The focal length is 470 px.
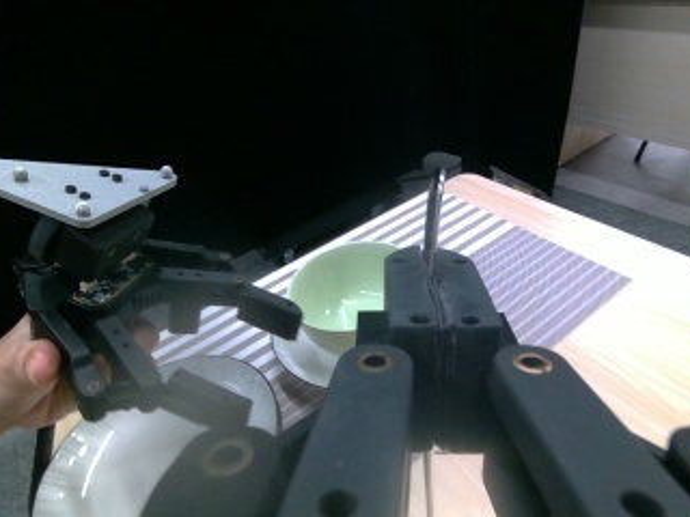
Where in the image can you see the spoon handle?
[434,212]

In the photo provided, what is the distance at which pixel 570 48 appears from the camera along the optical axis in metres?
1.198

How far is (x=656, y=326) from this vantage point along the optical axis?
1.298 ft

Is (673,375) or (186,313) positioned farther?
(673,375)

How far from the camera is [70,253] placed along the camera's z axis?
0.224 metres

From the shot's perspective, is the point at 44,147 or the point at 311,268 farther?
the point at 44,147

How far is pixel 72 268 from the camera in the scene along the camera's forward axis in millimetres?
229

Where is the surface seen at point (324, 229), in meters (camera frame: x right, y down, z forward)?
(-0.069, -0.104, 1.682)

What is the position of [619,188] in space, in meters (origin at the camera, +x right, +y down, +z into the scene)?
(1.053, -0.269, 1.707)

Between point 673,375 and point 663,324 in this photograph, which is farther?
point 663,324

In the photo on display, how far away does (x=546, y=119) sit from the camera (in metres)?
1.368

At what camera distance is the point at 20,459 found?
4.106 ft

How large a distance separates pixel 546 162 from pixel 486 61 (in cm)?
38.3

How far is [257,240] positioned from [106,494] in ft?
3.964

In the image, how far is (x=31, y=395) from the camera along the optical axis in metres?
0.255

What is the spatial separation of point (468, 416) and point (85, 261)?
8.02 inches

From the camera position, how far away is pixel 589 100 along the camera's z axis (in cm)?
162.2

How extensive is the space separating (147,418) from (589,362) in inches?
14.90
